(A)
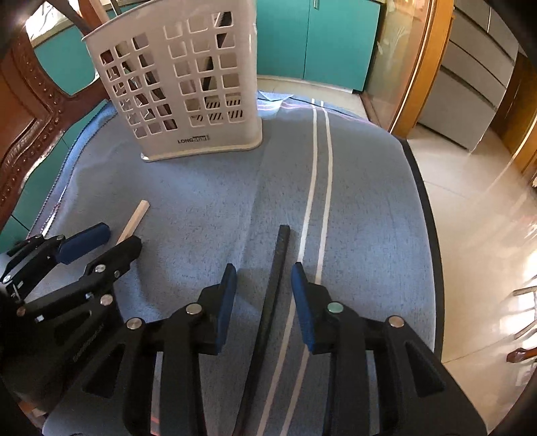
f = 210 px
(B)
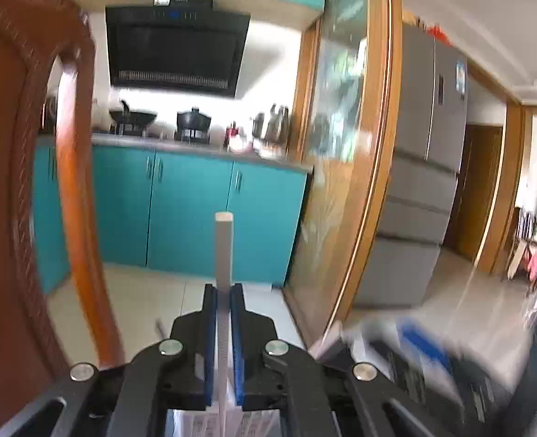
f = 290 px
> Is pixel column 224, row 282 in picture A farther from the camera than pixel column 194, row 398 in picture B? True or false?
True
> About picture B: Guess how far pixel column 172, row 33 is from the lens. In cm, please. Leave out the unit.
139.8
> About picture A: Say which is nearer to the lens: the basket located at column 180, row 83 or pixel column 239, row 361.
pixel column 239, row 361
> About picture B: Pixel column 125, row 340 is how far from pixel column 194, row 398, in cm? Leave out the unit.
119.6
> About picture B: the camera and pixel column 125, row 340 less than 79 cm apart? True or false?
False
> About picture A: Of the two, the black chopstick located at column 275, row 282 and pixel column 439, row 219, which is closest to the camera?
black chopstick located at column 275, row 282
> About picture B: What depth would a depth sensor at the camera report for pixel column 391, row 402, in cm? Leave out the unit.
6.2
